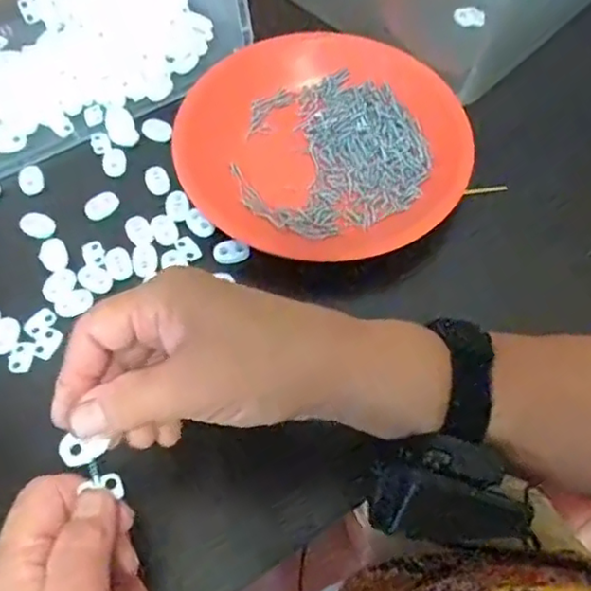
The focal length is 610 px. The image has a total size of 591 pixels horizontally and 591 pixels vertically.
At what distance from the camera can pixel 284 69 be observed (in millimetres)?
455

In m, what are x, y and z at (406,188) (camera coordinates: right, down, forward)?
(0.075, -0.072, 0.411)

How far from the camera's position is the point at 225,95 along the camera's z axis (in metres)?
0.431

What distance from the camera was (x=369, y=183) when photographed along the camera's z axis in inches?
16.31

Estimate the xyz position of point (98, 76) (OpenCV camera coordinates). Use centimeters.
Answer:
(-14.4, -16.0, 44.8)

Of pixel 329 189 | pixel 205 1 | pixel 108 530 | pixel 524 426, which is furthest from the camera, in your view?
pixel 205 1

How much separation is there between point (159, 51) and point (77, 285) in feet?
0.646

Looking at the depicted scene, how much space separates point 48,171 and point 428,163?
26.0 centimetres

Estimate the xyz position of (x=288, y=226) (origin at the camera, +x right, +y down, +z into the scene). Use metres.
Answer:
(-0.005, -0.045, 0.399)

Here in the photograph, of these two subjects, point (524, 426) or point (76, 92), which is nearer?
point (524, 426)

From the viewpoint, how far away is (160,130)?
0.439 m

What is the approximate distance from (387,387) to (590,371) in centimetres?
11.7

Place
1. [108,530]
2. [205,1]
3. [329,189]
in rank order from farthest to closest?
[205,1], [329,189], [108,530]

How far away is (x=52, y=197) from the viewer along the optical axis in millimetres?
413

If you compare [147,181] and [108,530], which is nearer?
[108,530]

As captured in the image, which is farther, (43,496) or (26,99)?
(26,99)

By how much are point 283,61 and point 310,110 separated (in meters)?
0.044

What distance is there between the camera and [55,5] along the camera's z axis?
0.492 m

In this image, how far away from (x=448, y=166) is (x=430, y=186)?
0.018 meters

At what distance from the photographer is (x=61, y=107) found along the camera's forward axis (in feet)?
1.429

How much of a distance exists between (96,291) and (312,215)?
0.145 meters

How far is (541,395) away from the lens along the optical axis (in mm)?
319

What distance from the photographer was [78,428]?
0.838 feet
